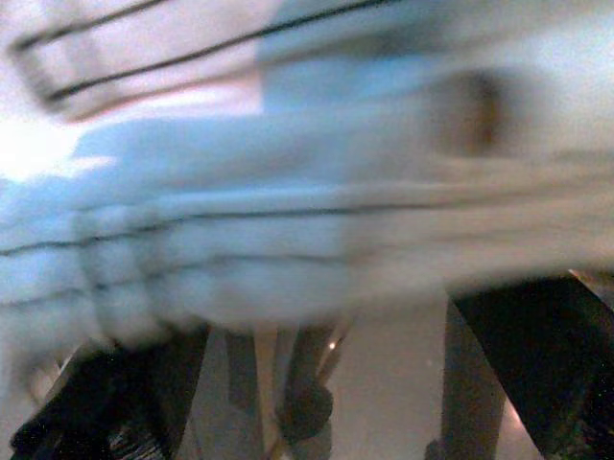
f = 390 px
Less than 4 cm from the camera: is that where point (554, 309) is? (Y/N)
N
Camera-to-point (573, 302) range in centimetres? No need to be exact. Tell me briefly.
I'd say 6 cm.
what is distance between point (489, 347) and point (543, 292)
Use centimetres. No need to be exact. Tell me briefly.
approx 2 cm
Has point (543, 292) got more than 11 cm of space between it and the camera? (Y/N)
N
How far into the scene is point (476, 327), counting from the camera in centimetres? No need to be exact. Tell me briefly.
Somewhere near 8 cm.
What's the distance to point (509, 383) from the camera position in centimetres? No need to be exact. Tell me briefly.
Looks like 8 cm.
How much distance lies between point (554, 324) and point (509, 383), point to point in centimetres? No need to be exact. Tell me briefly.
My estimate is 2 cm.
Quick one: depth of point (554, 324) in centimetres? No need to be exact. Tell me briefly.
About 6 cm from the camera.
